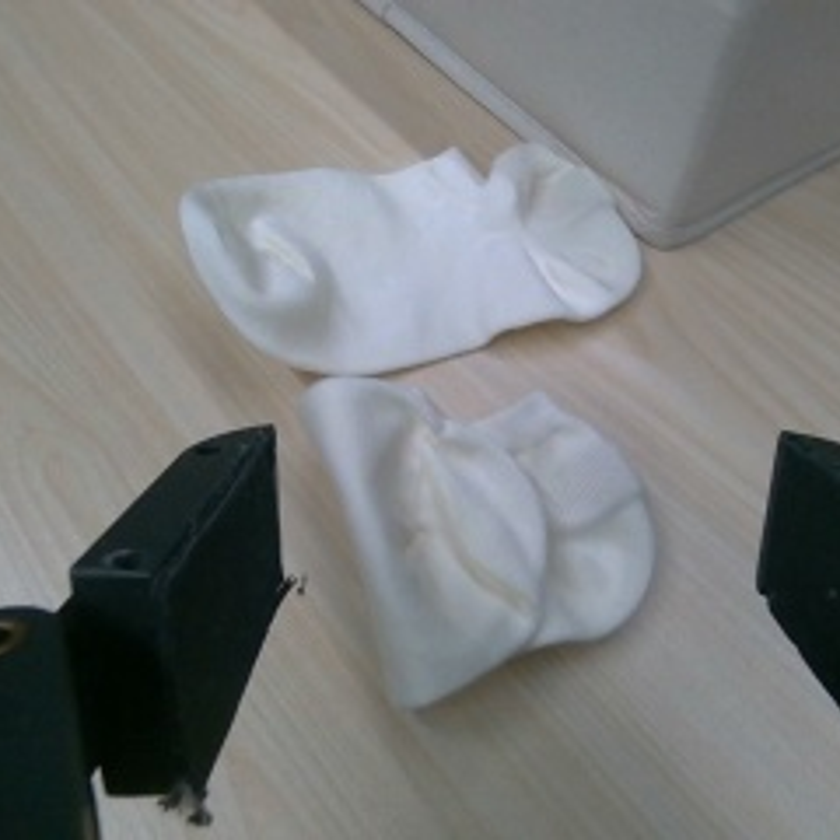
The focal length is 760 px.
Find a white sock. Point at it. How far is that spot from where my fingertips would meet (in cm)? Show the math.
Where the fingertips would meet: at (507, 464), depth: about 11.2 cm
White sock: at (369, 271), depth: about 26.2 cm
Ahead = object depth - fingertip depth = 26.2 - 11.2 = 15.0 cm
Right of the fingertips: about -3.6 cm
Down from the fingertips: about -5.8 cm
Distance = sqrt(ahead^2 + right^2 + down^2) = sqrt(15.0^2 + (-3.6)^2 + (-5.8)^2) = 16.5 cm
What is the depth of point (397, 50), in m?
0.322
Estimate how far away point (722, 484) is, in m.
0.228
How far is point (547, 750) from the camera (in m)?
0.193
